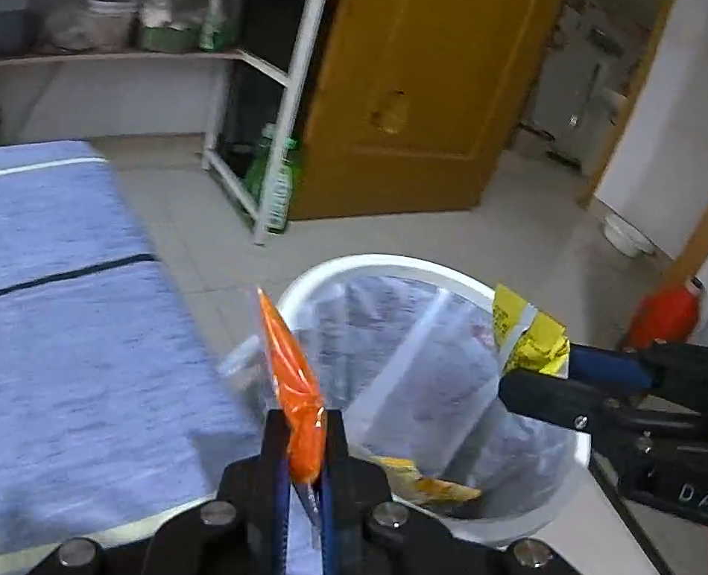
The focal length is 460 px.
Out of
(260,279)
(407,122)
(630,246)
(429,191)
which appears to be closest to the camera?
(260,279)

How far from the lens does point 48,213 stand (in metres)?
0.263

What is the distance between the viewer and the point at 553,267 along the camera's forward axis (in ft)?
4.955

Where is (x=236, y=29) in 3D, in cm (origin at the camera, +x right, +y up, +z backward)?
(-28.4, 67.0, -101.9)

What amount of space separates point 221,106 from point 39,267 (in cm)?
109.5

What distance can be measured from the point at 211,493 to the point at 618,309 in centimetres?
163.2

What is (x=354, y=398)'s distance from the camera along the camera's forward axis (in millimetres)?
411

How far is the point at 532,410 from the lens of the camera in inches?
6.39

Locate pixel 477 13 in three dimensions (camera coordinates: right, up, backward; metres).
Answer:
(0.356, 0.745, -1.062)

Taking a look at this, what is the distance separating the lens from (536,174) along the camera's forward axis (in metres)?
2.492

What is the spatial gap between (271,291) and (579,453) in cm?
75.3

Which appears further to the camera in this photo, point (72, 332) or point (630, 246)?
point (630, 246)

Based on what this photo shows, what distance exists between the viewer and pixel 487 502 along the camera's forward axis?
351 millimetres

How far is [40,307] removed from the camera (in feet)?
0.664

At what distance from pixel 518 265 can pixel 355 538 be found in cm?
144.5

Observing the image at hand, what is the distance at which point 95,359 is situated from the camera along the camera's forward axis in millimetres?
192

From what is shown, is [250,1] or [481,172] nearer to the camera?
[250,1]

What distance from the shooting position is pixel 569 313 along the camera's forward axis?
4.234 feet

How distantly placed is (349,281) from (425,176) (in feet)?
3.590

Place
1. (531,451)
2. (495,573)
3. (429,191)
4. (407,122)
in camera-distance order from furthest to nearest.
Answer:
(429,191), (407,122), (531,451), (495,573)

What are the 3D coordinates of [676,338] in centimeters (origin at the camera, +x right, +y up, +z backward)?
(82.7, -11.9, -95.1)

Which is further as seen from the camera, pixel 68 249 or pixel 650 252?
pixel 650 252

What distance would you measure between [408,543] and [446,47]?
1.251 metres
